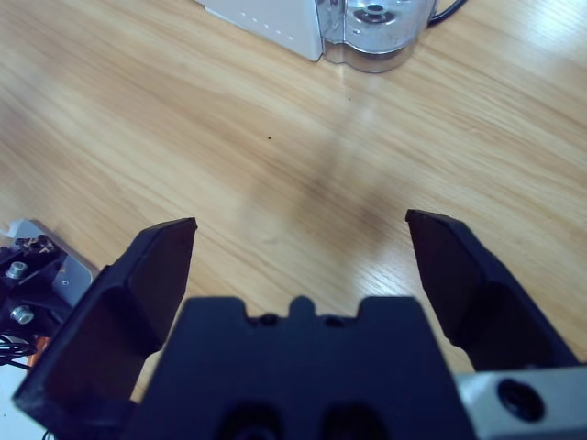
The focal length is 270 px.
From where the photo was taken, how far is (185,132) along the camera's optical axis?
0.841ft

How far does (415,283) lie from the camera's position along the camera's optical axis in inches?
8.63

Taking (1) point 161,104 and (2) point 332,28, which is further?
(1) point 161,104

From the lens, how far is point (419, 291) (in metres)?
0.218

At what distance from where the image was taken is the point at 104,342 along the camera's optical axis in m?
0.069

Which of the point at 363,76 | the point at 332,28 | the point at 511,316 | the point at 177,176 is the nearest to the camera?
the point at 511,316

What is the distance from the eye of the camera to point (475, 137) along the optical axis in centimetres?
21.4

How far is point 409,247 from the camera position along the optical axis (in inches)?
8.67

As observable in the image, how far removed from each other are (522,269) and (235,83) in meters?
0.285

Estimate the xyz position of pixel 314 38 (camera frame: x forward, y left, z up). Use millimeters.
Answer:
(206, -10, 147)

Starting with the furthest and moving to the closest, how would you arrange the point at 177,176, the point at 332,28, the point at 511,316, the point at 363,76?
the point at 177,176 → the point at 363,76 → the point at 332,28 → the point at 511,316

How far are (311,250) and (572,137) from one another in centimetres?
22.0

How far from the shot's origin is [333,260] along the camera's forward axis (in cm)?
23.1

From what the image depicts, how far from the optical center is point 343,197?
0.755ft

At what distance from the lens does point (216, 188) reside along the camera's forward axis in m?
0.250

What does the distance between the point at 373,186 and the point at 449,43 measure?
0.427 feet

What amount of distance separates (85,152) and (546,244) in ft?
1.381

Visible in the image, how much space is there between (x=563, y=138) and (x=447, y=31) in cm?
12.4

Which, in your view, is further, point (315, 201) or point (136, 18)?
point (136, 18)

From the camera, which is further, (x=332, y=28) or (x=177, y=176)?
(x=177, y=176)

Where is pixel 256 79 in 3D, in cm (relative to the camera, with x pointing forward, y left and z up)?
(24.6, 4.0, 13.9)

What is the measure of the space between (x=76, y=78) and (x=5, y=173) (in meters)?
0.137

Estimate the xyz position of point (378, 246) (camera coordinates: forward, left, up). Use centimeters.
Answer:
(22.4, -6.4, -1.1)
